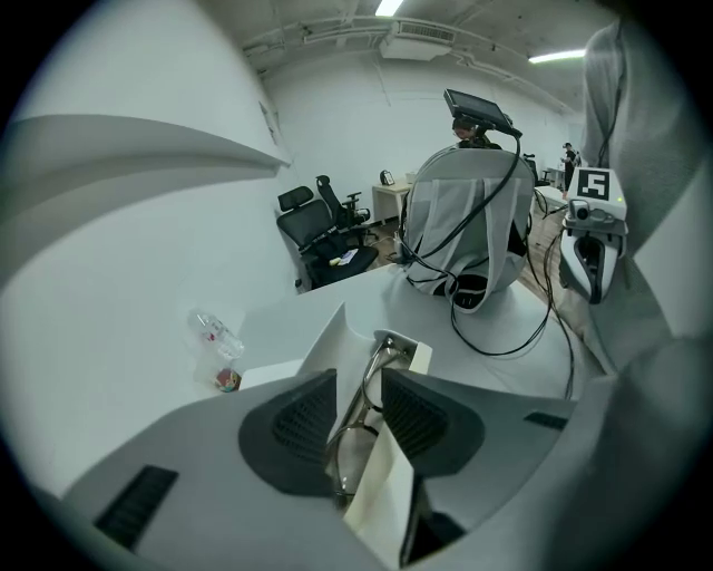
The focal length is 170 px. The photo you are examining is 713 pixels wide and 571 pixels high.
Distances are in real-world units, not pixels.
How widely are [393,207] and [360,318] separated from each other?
2.873 metres

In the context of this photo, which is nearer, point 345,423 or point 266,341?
point 345,423

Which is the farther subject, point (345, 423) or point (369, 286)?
point (369, 286)

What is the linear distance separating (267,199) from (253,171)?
0.924 feet

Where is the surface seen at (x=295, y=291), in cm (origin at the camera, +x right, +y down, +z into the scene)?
(-55.8, 6.1, 142.7)

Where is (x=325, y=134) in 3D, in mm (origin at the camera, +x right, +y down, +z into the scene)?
(-513, -2331, 2058)

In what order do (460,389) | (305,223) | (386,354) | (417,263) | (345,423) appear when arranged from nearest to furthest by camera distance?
(460,389) < (345,423) < (386,354) < (417,263) < (305,223)

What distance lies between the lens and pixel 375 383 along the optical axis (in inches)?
4.95

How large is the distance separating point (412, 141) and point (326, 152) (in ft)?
4.870

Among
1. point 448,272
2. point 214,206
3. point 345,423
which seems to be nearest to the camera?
point 345,423

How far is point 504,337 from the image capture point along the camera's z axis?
326 mm

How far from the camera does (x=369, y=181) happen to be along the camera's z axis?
2.561 metres

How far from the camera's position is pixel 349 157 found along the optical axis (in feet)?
7.599

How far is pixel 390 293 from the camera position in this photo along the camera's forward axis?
0.547 metres

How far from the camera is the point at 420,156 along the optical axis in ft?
8.042

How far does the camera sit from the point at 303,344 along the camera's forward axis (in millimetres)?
479

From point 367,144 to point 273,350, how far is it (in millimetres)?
3067

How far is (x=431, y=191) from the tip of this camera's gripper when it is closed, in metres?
0.298

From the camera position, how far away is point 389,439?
9.5cm

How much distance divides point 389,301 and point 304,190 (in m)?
1.546

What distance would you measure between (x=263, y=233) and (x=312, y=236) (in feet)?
1.563

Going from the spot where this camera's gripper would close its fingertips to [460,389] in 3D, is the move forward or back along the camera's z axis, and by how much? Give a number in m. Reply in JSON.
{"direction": "back", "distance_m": 0.049}

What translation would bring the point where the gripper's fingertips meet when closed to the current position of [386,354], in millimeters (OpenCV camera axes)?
(16, 9, 34)

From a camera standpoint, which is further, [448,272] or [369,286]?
[369,286]

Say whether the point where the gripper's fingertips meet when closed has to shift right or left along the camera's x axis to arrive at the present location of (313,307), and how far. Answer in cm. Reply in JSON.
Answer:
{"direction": "left", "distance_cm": 17.2}

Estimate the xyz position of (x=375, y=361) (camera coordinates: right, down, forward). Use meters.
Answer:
(0.015, 0.067, 0.138)

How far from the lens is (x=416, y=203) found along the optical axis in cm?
29.9
